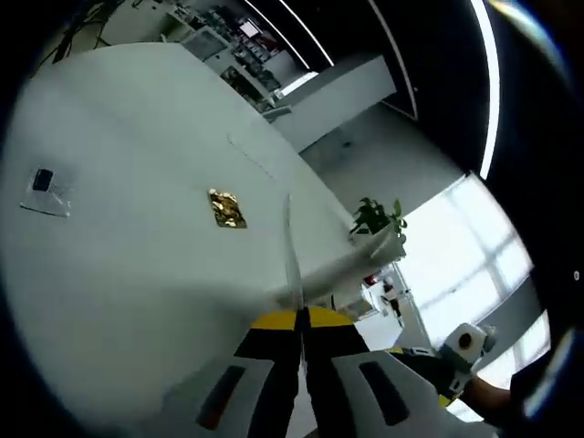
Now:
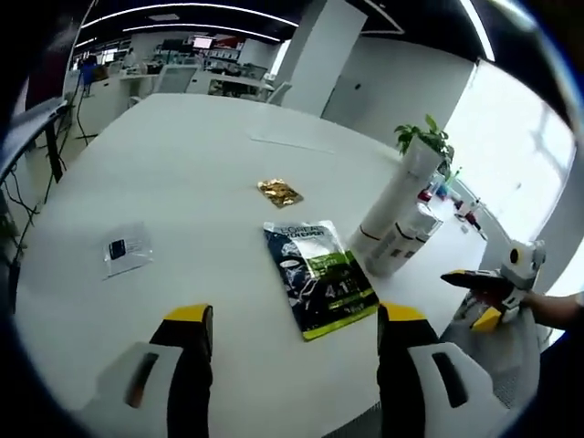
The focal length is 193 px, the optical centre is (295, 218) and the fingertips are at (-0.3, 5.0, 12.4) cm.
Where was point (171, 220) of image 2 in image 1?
[105, 180]
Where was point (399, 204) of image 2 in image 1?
[342, 279]
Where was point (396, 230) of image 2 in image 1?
[329, 302]
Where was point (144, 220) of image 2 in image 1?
[83, 165]
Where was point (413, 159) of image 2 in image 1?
[377, 244]
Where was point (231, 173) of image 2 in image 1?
[190, 165]
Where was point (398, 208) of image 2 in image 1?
[339, 282]
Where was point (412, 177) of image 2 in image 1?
[368, 260]
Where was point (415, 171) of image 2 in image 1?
[374, 255]
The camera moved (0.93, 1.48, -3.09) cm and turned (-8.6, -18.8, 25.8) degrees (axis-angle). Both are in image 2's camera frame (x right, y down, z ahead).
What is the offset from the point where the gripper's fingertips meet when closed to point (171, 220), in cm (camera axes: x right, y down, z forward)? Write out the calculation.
In image 1: (105, 180)
Lens distortion: too large to triangulate
Estimated depth ≈ 20.9 cm
Right of the camera ≈ -15.8 cm
Down from the camera ≈ 0.2 cm
Offset = (right, down, depth) - fingertips = (-15.8, 0.2, 20.9) - (-0.3, 5.0, 12.4) = (-15.5, -4.8, 8.5) cm
Is that point where the fingertips would close? no
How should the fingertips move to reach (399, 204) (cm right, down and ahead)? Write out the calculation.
In image 1: (342, 279)
Lens distortion: too large to triangulate
Estimated depth ≈ 23.4 cm
Right of the camera ≈ 14.0 cm
Down from the camera ≈ -1.9 cm
Offset = (right, down, depth) - fingertips = (14.0, -1.9, 23.4) - (-0.3, 5.0, 12.4) = (14.3, -6.9, 11.0) cm
Is that point where the fingertips would close? no
